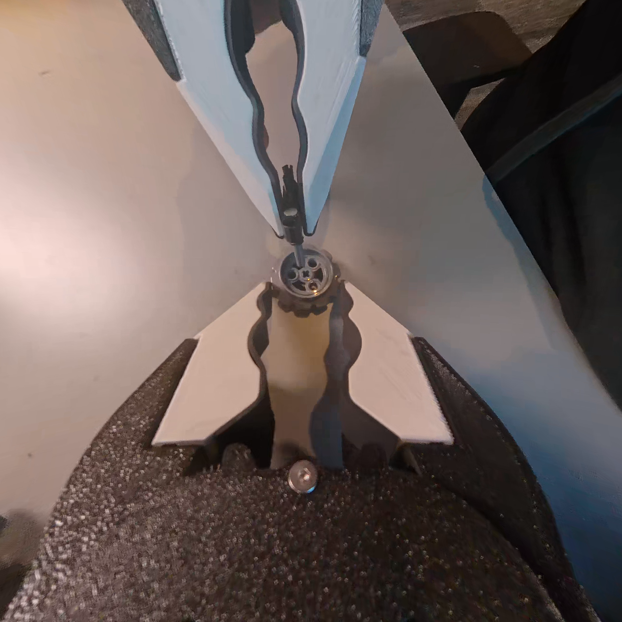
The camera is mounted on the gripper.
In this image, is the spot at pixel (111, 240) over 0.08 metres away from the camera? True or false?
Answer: true
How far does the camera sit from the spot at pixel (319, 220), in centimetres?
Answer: Estimated at 17.1 centimetres.
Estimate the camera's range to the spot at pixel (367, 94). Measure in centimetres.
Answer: The spot at pixel (367, 94) sits about 20.2 centimetres away.
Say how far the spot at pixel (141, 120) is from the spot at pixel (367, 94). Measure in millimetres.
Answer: About 168 millimetres apart.
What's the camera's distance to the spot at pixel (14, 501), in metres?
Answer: Looks like 0.123 metres.
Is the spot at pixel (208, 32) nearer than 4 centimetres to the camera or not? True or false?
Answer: false
